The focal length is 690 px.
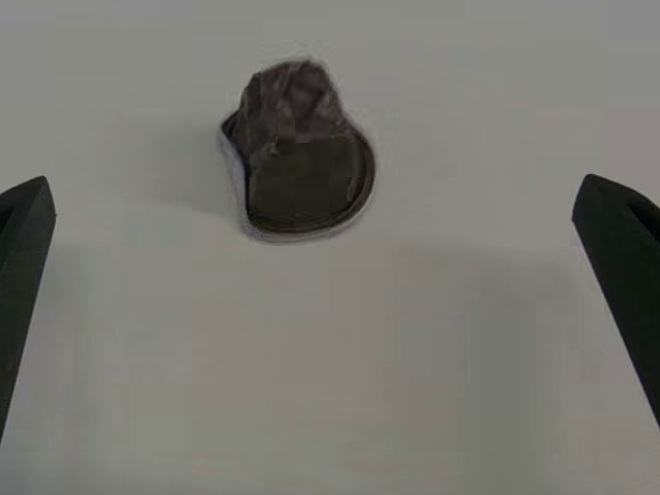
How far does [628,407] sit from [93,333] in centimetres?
11.1

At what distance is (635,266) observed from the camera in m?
0.106

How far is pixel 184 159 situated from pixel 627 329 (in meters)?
0.097

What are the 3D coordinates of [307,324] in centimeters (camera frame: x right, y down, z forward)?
(-0.5, 1.6, 14.6)

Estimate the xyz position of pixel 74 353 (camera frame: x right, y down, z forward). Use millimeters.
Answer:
(-52, 21, 136)

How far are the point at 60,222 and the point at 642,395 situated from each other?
12.9cm

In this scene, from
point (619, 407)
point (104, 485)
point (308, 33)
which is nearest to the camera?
point (104, 485)

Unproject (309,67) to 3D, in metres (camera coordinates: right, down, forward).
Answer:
(-0.004, -0.036, 0.135)

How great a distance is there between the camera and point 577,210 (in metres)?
0.125

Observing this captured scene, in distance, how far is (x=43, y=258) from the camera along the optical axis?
0.365 ft

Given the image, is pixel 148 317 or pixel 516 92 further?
pixel 516 92

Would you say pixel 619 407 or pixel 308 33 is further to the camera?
pixel 308 33

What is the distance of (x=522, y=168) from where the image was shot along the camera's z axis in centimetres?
16.9

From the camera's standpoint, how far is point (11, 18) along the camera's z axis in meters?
0.164

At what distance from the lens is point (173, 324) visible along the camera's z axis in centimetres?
14.1

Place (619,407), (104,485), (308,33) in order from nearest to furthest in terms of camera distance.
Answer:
1. (104,485)
2. (619,407)
3. (308,33)

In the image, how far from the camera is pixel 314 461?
13.5 centimetres

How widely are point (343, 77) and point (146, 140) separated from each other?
0.167ft

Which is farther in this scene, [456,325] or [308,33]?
[308,33]

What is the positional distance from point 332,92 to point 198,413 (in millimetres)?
68

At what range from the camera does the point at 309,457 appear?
0.444 ft

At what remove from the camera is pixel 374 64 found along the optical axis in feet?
0.571

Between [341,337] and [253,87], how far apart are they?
54mm
